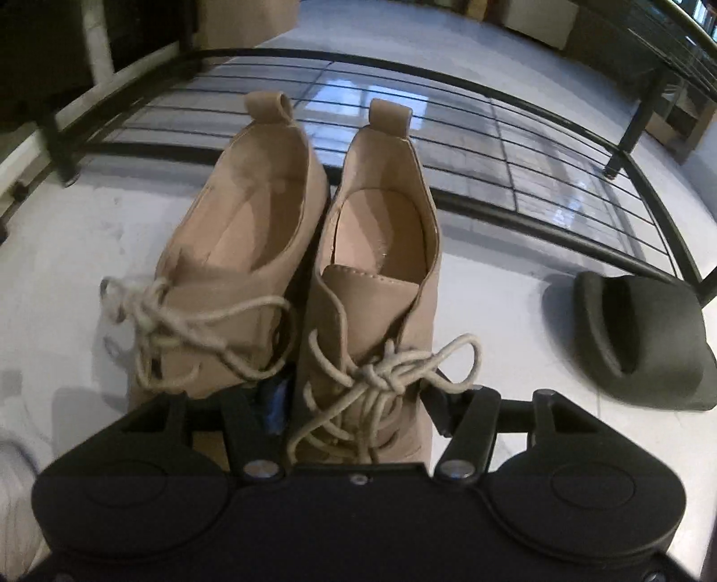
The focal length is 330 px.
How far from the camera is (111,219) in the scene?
0.829ft

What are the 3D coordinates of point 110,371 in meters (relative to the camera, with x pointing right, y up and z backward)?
(-0.171, -0.057, -0.179)

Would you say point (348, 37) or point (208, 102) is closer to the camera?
point (208, 102)

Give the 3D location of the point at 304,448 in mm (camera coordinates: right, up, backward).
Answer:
(-20, -59, -112)

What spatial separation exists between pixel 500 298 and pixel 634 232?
11.80 inches

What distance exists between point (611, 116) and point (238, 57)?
1.02 metres

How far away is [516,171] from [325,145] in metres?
0.23

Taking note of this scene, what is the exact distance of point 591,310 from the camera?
0.22 meters

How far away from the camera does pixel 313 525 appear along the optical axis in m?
0.04

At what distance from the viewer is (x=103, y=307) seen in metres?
0.20

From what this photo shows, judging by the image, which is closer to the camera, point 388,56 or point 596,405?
point 596,405

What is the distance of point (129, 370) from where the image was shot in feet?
0.60

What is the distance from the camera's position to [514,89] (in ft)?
1.87

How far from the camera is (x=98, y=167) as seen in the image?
0.30m

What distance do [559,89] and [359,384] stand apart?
101.7 centimetres

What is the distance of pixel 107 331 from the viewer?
194 millimetres

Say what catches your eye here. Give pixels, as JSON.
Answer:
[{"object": "black wire shoe rack", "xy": [493, 134]}, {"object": "black slipper", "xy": [645, 344]}]

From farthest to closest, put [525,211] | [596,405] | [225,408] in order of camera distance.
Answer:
[525,211]
[596,405]
[225,408]
